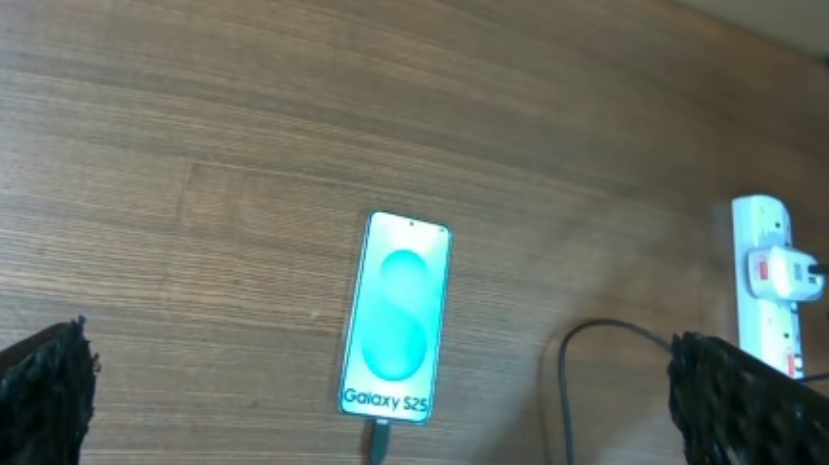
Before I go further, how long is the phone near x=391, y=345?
6 inches.
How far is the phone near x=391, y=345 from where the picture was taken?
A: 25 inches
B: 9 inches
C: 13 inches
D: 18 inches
D
